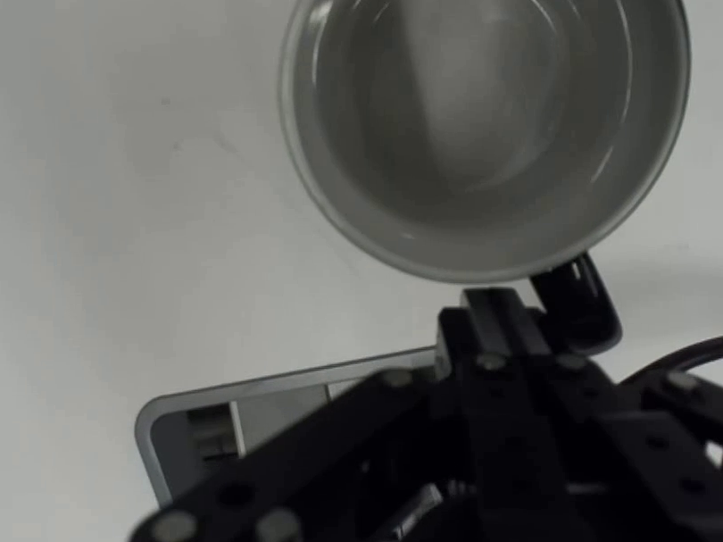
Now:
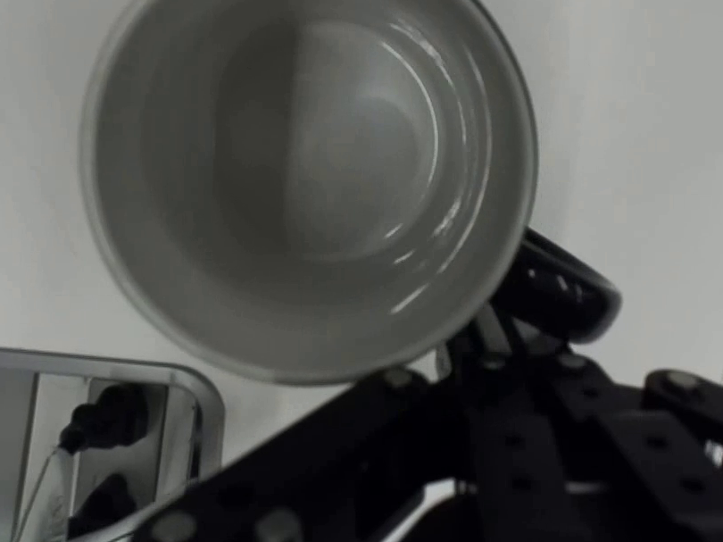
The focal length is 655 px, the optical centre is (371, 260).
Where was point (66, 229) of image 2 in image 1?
[337, 251]
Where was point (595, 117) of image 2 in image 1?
out of view
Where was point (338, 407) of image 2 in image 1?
on the gripper
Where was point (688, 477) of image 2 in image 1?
on the gripper
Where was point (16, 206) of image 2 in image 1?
[292, 246]
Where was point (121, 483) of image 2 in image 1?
hidden
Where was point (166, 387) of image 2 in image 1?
hidden
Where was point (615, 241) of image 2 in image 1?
out of view
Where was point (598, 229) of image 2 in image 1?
out of view
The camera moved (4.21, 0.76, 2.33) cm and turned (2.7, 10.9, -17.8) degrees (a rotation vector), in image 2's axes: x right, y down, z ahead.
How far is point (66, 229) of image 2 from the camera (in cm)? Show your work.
Match in image 1: (337, 251)
Lens distortion: small
Without the rotation = (337, 251) rotated by (-2.7, -10.9, 17.8) degrees = (211, 252)
Shift in x = 211 - 66 = 145 px
Pixels from centre = 211 - 371 = -160 px
Depth = (focal length * move right - pixels from centre * move ahead) / shift = (655 * 4.21 - (-160) * 2.33) / 145 = (2757.55 - (-372.8)) / 145 = 3130.35 / 145 = 21.6 cm
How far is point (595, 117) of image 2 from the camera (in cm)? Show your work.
Match in image 1: out of view, so can't triangulate
Estimated depth: about 20.9 cm
